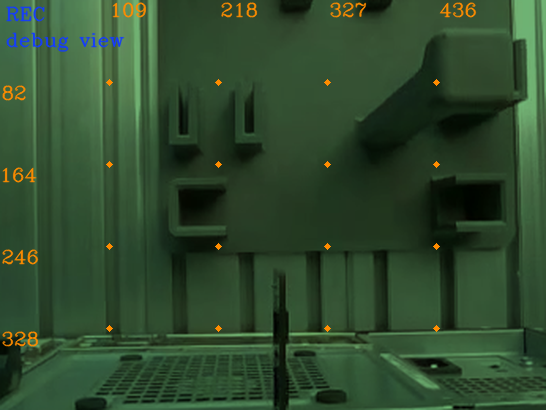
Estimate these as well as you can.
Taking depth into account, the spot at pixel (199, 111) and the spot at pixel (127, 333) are 5.3 inches apart.
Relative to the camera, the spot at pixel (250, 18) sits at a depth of 14.5 inches.
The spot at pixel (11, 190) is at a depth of 14.1 inches.
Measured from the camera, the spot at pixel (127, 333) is 14.1 inches away.
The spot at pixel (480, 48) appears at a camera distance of 9.2 inches.
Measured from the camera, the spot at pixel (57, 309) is 14.0 inches away.
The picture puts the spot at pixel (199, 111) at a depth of 14.3 inches.
